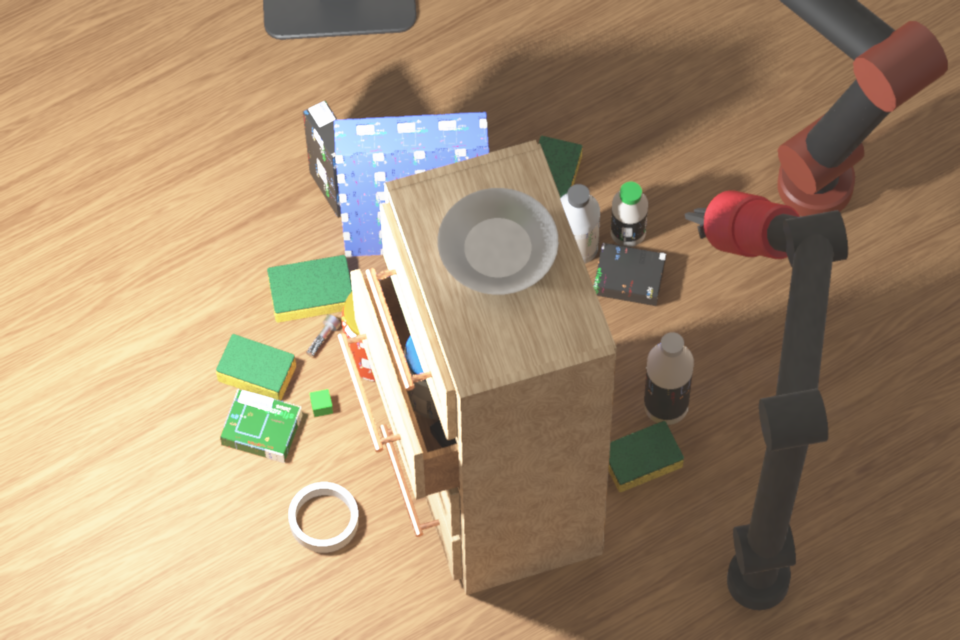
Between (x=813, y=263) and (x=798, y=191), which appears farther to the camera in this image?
(x=798, y=191)

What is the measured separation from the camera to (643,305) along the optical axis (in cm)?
447.0

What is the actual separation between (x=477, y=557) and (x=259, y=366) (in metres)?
0.439

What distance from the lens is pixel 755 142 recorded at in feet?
15.042

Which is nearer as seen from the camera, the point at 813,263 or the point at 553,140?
the point at 813,263

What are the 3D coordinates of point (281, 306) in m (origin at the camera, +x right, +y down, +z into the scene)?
(-0.271, -0.018, 4.438)

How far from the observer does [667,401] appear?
432.3 cm

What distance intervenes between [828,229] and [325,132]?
754 millimetres

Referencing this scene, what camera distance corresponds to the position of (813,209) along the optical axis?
450.1cm

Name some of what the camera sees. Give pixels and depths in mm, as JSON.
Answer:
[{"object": "cube", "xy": [321, 403], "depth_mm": 4378}, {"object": "bottle", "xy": [629, 215], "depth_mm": 4436}]

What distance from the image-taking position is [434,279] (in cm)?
380.9

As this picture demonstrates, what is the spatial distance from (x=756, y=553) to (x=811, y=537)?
0.192 meters

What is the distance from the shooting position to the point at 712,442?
437.6 centimetres

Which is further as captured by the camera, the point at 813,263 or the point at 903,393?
the point at 903,393

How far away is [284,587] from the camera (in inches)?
168.78

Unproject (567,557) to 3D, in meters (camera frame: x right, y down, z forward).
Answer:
(0.115, 0.313, 4.275)

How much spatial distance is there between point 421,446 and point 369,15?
0.963 meters

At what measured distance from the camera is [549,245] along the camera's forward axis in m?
3.809
